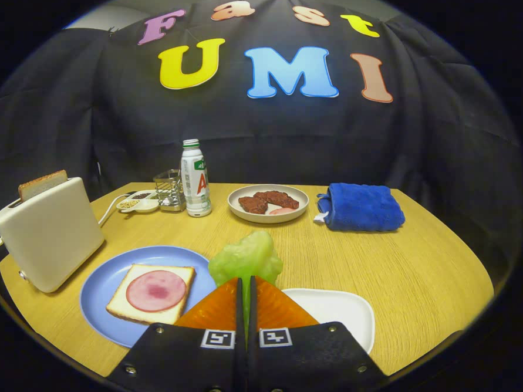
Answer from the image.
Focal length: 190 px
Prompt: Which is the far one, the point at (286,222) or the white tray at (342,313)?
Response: The point at (286,222)

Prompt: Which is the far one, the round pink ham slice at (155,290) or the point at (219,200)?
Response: The point at (219,200)

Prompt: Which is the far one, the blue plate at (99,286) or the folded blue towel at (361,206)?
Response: The folded blue towel

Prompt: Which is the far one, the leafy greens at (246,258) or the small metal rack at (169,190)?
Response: The small metal rack

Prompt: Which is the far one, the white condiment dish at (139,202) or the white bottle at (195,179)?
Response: The white condiment dish

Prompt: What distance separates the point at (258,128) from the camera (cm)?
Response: About 70.0 centimeters

